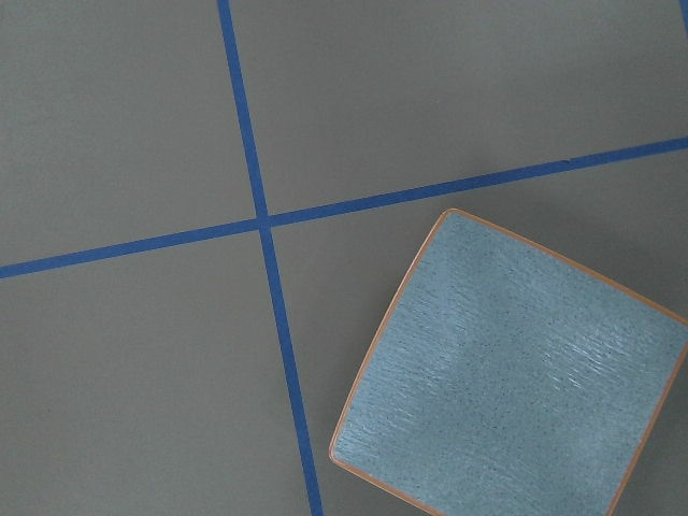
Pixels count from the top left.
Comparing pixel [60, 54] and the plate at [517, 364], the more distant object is pixel [60, 54].
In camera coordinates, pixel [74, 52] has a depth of 44 centimeters.
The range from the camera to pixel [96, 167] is 44 centimeters.
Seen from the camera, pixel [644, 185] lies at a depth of 44 centimeters.
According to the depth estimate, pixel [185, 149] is 44 centimeters from the camera.
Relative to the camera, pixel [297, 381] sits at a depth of 43 centimeters.
